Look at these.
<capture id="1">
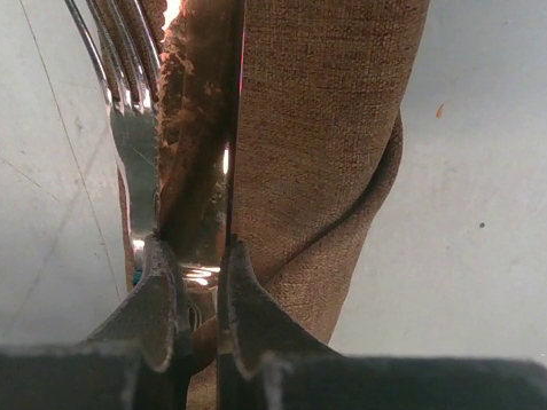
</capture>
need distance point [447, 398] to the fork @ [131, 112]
roughly 14.3 cm

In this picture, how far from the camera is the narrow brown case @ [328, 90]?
roughly 13.8 cm

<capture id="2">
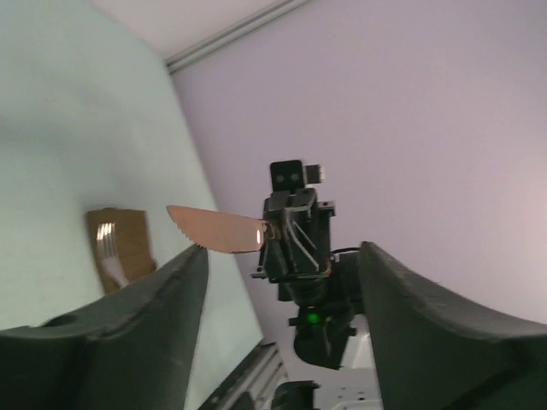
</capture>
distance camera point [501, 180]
roughly 74.4 cm

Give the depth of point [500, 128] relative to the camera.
roughly 74.6 cm

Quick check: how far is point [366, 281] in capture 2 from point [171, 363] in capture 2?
roughly 7.4 cm

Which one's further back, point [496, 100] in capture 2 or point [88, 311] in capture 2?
point [496, 100] in capture 2

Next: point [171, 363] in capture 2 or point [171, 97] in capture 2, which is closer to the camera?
point [171, 363] in capture 2

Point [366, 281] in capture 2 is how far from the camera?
roughly 13.6 cm

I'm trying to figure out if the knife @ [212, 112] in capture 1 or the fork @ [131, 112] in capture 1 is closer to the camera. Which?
the knife

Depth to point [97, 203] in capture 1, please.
roughly 18.7 cm

